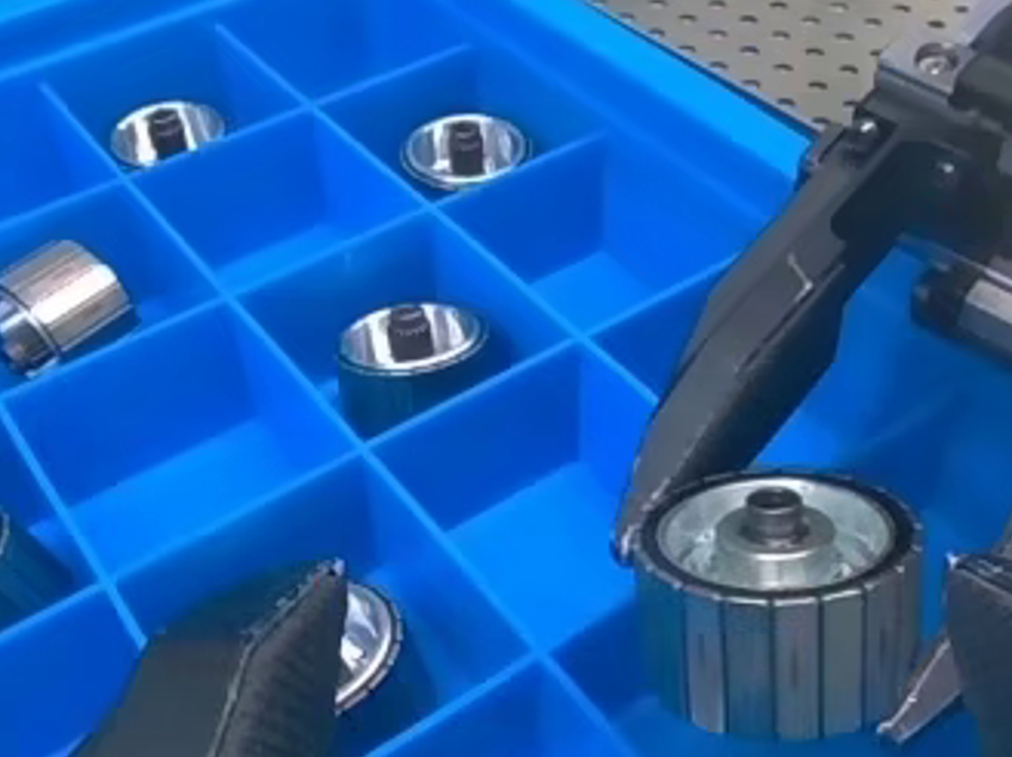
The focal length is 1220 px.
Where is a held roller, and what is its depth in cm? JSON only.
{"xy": [773, 601], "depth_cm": 14.6}
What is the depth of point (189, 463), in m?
0.263
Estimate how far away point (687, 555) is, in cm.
15.7
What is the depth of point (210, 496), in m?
0.255
